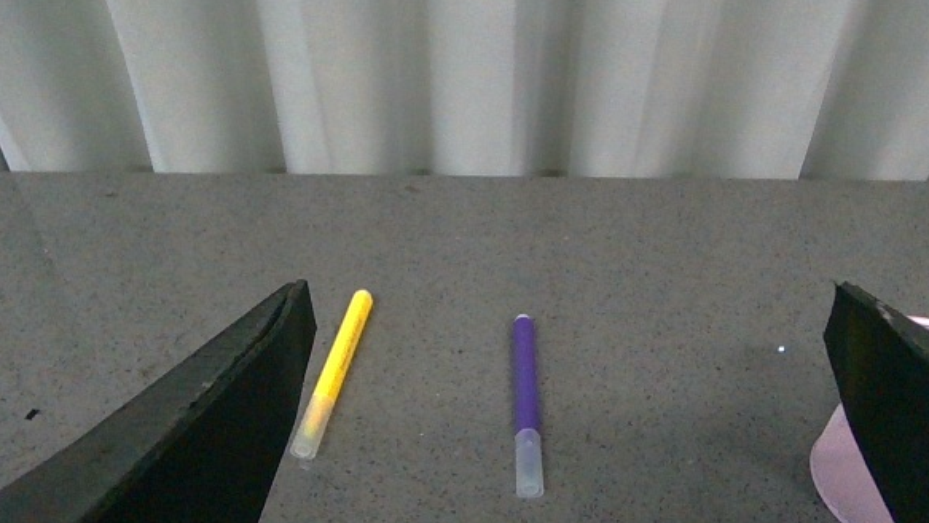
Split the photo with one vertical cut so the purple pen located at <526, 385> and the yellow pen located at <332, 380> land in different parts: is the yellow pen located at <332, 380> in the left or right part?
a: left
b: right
a
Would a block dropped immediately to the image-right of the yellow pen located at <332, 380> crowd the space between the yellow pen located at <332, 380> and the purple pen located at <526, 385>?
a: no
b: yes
b
